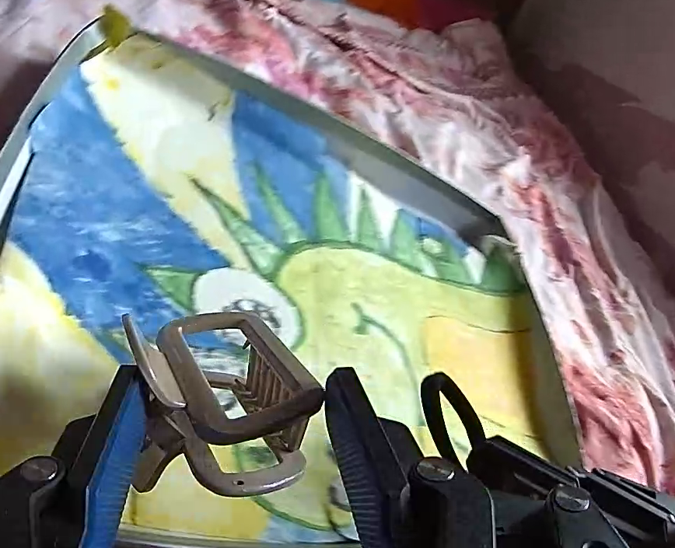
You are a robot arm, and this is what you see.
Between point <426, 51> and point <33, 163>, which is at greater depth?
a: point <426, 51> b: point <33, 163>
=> a
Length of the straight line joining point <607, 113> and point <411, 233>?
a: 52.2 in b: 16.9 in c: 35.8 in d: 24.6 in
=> a
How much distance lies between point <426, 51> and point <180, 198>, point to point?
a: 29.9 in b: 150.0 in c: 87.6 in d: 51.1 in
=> d
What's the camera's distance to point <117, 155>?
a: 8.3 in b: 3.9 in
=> a
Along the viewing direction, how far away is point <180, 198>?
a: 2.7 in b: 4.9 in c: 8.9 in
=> c
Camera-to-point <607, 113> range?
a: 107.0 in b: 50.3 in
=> b
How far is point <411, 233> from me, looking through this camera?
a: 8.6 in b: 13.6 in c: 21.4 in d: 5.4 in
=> b
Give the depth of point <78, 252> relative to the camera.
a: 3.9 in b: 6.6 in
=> b
